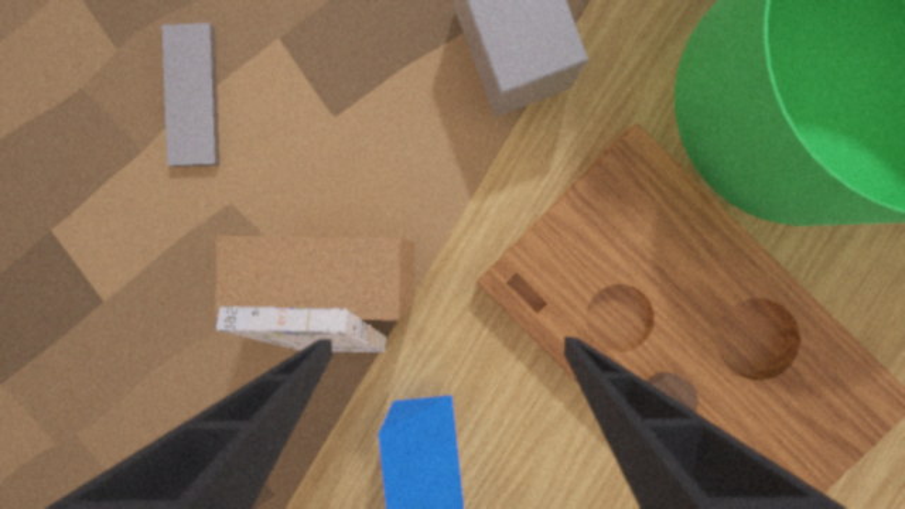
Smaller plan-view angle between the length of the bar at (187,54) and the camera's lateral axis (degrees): 88
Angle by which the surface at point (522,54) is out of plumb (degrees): 90
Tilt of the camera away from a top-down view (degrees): 1
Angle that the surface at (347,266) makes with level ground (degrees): 0
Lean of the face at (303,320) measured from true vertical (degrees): 73
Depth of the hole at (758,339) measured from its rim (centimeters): 1
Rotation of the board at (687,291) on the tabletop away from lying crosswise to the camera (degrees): 45
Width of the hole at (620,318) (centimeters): 4
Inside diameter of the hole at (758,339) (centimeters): 4
